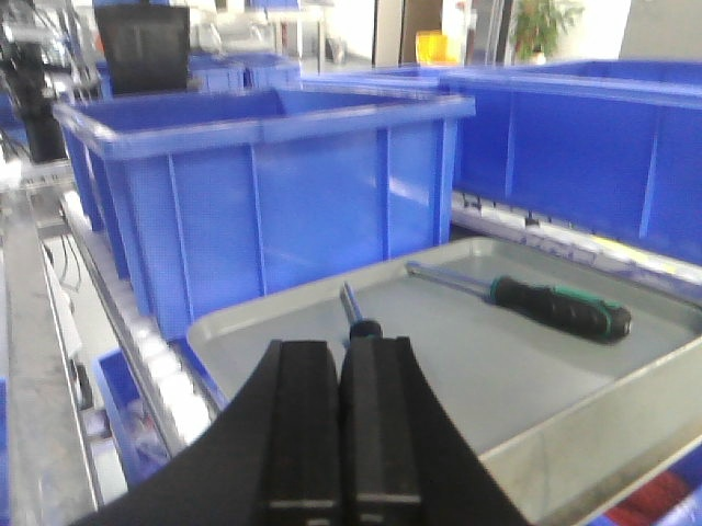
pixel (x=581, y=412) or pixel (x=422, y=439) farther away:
pixel (x=581, y=412)
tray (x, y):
(x=483, y=374)
